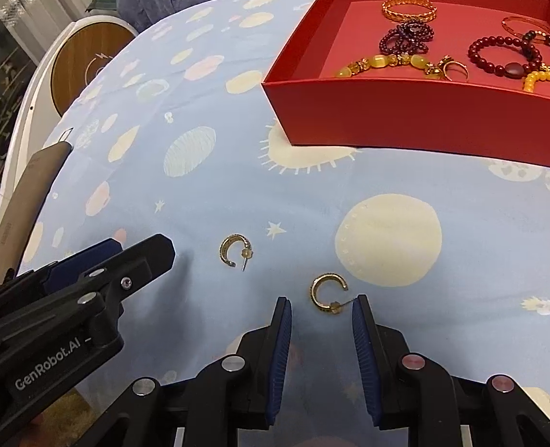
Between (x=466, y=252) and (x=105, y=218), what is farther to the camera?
(x=105, y=218)

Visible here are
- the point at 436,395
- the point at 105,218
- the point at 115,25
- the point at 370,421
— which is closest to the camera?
the point at 436,395

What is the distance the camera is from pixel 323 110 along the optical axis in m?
0.144

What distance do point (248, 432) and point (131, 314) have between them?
10.2 cm

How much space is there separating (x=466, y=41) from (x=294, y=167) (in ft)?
0.627

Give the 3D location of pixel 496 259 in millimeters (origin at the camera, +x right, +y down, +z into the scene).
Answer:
(99, 16, 107)

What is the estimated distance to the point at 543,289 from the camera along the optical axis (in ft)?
0.299

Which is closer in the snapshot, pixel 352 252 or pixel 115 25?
pixel 352 252

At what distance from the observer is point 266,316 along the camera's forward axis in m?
0.136

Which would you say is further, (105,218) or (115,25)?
(115,25)

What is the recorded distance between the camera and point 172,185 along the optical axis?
20.5 cm

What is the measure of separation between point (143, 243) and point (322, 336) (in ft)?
0.304

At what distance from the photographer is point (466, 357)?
9.5cm

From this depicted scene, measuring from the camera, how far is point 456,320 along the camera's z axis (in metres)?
0.104

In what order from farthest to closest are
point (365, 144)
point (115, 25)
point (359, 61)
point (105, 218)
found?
point (115, 25), point (105, 218), point (359, 61), point (365, 144)

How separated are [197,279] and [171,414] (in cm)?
9.7

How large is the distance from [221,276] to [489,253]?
0.440ft

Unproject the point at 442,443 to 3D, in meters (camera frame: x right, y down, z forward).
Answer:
(0.033, 0.046, 0.042)

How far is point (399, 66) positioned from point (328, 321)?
0.184 m

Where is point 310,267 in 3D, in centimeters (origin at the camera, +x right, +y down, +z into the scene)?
(1.7, 2.1, 14.0)

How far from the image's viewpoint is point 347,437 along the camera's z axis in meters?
0.098

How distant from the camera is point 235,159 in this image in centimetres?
19.3

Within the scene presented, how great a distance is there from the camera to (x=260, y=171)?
18.0cm
